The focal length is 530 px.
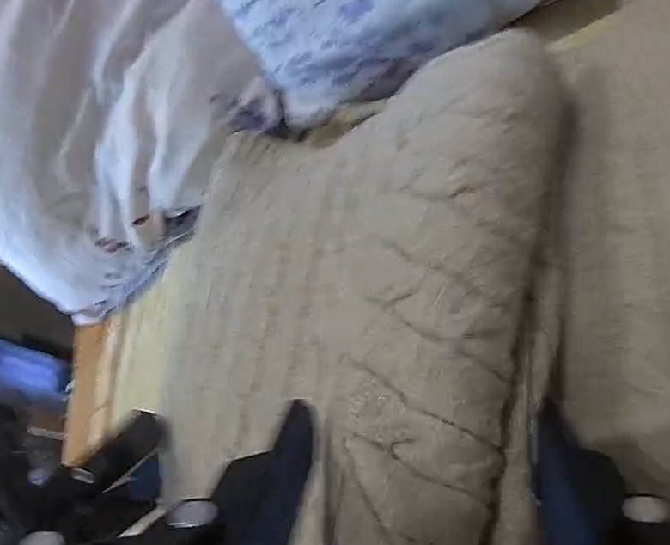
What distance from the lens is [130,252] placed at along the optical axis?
448 mm

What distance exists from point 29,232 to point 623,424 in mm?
473

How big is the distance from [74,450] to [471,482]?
67.4cm

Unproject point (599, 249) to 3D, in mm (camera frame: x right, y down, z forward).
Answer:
(64, -6, 117)

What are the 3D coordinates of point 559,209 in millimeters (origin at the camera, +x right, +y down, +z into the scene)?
(58, -17, 128)

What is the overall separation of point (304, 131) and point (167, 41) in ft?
0.34

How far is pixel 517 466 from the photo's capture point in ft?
0.34

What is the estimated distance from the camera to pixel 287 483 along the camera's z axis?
0.10m

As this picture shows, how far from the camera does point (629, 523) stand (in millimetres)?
67

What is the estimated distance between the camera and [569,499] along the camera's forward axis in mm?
79

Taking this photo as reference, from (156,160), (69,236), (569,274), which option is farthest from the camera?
(69,236)

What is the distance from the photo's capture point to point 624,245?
112 mm

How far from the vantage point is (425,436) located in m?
0.10

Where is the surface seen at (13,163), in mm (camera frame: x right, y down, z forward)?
(-257, -84, 357)

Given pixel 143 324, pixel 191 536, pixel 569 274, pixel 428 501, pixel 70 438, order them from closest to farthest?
pixel 191 536, pixel 428 501, pixel 569 274, pixel 143 324, pixel 70 438

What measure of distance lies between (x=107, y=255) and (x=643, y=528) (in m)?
0.46

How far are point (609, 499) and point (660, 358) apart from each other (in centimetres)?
3.7

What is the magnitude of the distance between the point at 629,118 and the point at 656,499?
0.323 feet

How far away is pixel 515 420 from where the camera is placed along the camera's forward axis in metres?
0.11

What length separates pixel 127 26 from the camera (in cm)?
28.2

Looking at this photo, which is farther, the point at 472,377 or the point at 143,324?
the point at 143,324

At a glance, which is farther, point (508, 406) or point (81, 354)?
point (81, 354)

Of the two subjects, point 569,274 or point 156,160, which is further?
point 156,160
